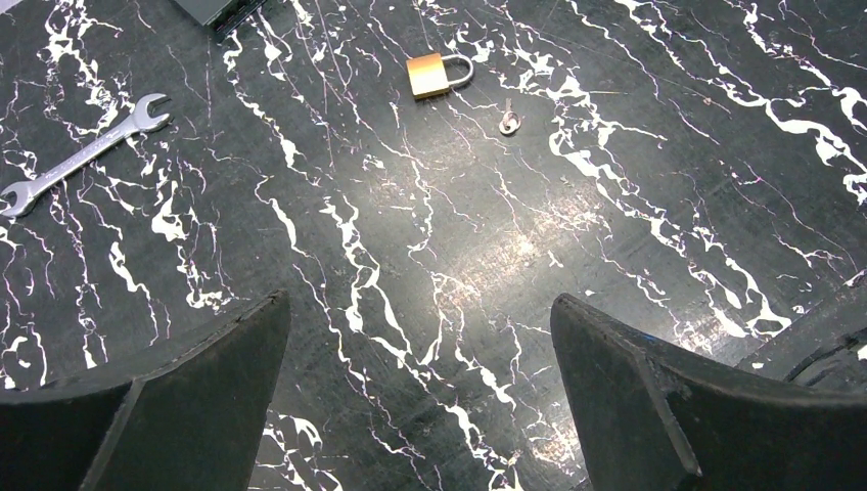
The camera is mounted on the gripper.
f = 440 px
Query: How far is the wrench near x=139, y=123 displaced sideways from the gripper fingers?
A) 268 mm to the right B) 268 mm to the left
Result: B
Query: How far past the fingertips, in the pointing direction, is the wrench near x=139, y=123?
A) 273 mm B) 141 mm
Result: A
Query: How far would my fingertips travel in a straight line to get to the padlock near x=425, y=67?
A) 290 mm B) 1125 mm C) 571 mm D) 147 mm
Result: A
